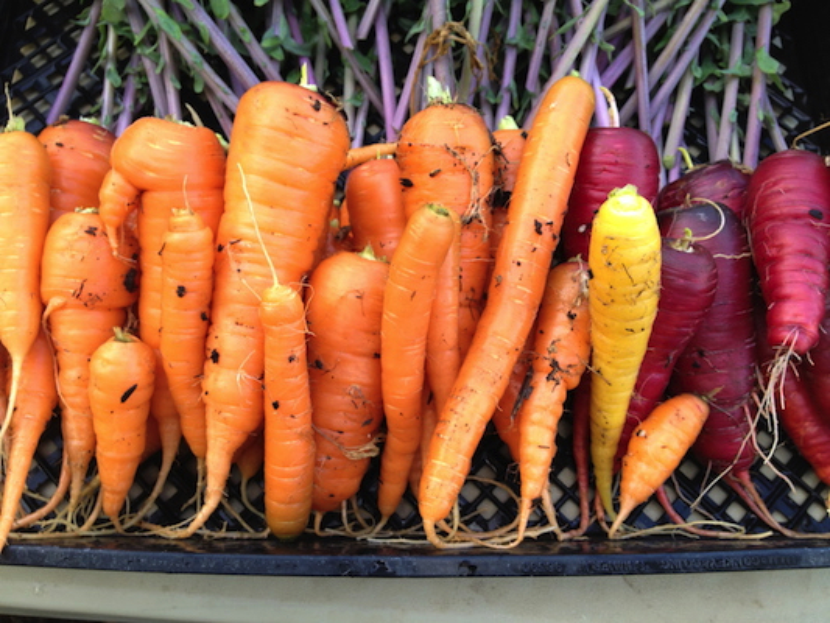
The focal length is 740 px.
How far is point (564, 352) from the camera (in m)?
0.326
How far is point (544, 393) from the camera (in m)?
0.323
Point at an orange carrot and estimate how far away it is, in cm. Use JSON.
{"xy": [508, 292], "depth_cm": 32.2}
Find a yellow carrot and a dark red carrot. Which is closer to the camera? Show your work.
Yellow carrot: pixel (620, 316), depth ≈ 30.6 cm
Dark red carrot: pixel (724, 352), depth ≈ 34.3 cm
Comparison: 30.6 < 34.3
Closer: yellow carrot
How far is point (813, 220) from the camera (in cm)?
33.2
